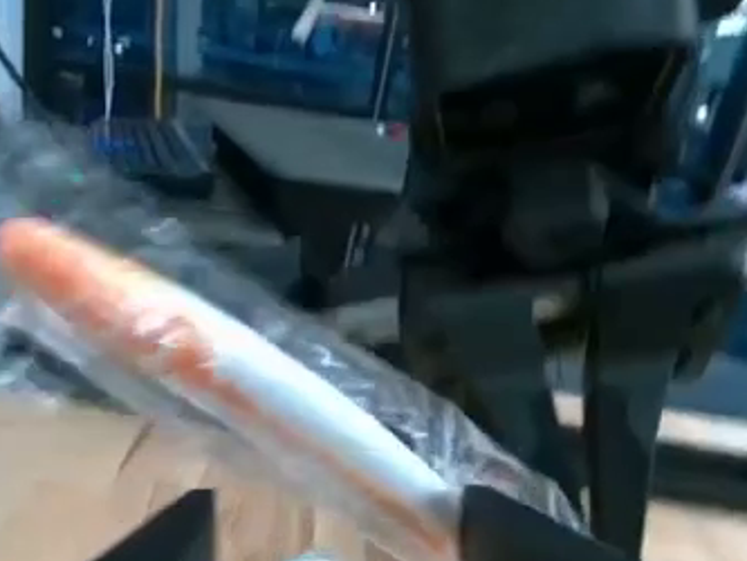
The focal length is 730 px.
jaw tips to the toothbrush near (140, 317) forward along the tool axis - 1.4 centimeters
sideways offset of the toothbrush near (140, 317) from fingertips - left 3.2 centimeters
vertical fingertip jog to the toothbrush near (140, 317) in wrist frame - up 2.6 centimeters
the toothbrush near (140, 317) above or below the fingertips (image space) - above
